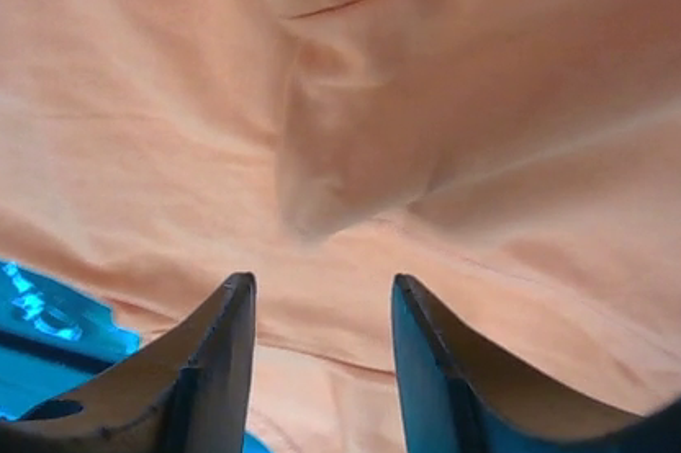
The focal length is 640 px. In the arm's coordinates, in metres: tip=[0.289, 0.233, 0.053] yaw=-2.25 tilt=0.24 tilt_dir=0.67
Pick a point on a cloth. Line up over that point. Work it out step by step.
Cloth: pixel (506, 53)
Spot straight below the gripper: (348, 197)
Gap right in the picture ≈ 0.032 m
Gap up in the picture ≈ 0.043 m
Picture right, in the arm's axes = (cos(yaw), sin(yaw)) = (cos(-2.25), sin(-2.25)) = (-0.628, -0.778)
Picture up, in the arm's axes = (-sin(yaw), cos(yaw)) = (0.778, -0.628)
Move = gap right · picture right + gap up · picture up = 0.032 · (-0.628, -0.778) + 0.043 · (0.778, -0.628) = (0.013, -0.052) m
Target = tip + move = (0.289, 0.233) + (0.013, -0.052) = (0.302, 0.181) m
Length of the move = √(0.013² + (-0.052)²) = 0.054 m
Lined up to begin with (within 0.02 m)? 0.054 ≥ 0.02, so no
